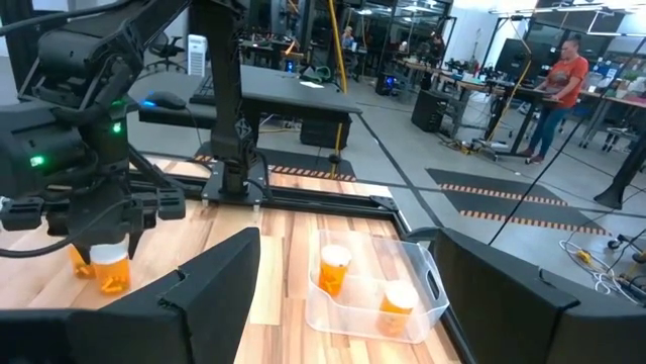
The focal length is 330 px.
Operator: Would you say the surface at x=41, y=120 lies more than 100mm from where the camera is?
Robot: Yes.
Operator: Checking: how far is the surface at x=224, y=32 from my camera right now? A rough figure will do.
Robot: 510mm.
Operator: Along the viewing direction, how far away is the surface at x=100, y=40? A rough figure will do.
Robot: 306mm.
